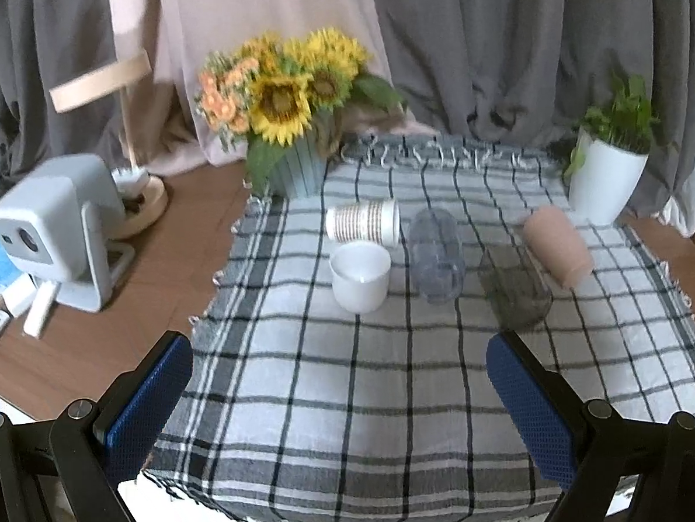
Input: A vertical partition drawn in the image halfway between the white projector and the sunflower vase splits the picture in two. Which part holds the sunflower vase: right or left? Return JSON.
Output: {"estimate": "right"}
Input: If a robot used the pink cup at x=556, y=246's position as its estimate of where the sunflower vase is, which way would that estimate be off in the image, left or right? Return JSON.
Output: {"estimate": "right"}
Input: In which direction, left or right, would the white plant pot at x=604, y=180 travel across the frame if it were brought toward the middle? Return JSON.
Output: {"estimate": "left"}
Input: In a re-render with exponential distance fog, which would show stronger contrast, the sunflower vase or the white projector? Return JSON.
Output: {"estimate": "the white projector"}
